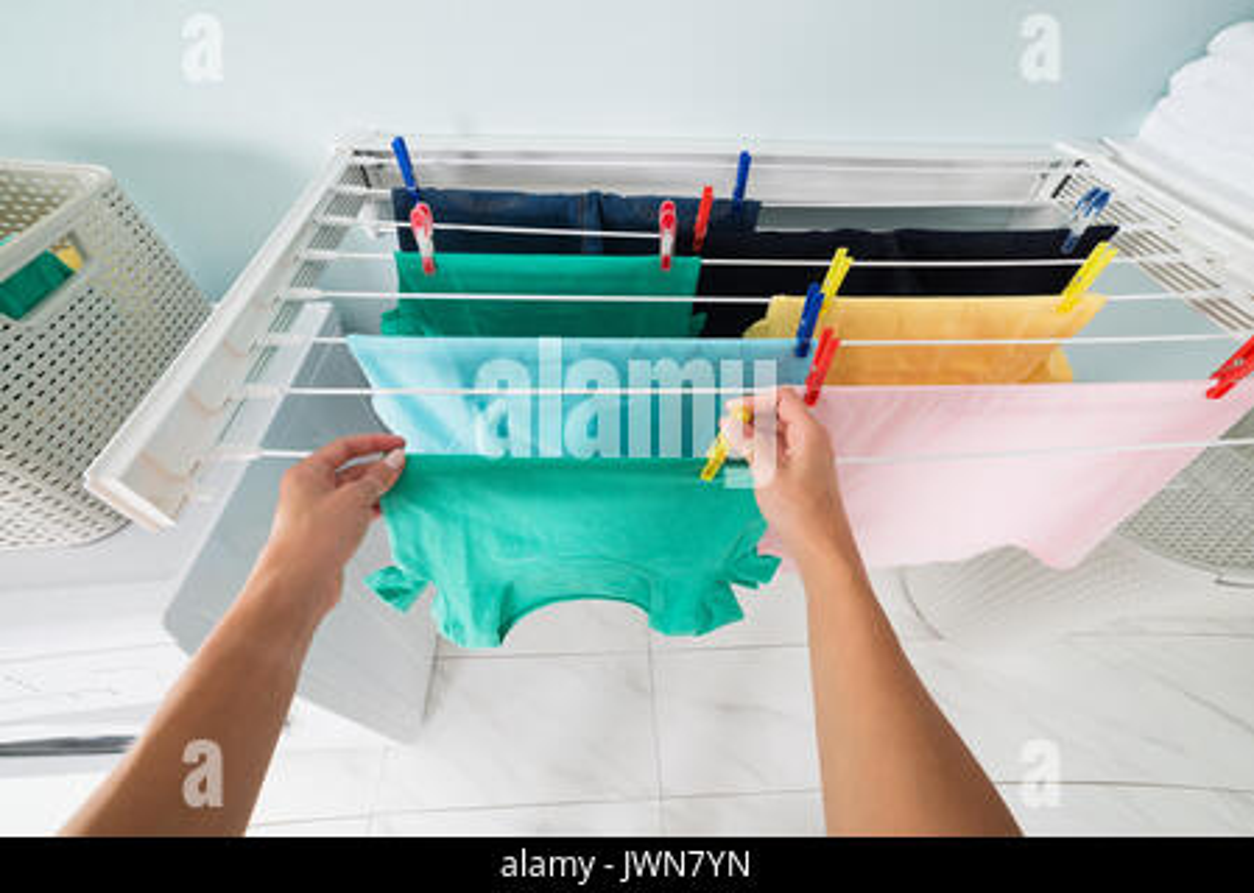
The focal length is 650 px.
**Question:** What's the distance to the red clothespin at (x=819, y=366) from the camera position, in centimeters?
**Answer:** 49

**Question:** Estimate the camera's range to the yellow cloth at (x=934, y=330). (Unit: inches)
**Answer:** 22

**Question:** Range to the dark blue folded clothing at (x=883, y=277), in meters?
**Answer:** 0.61

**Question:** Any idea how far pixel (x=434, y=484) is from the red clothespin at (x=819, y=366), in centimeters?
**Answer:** 32

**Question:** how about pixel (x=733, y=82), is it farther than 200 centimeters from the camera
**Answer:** no

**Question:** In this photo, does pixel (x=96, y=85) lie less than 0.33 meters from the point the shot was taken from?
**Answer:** no

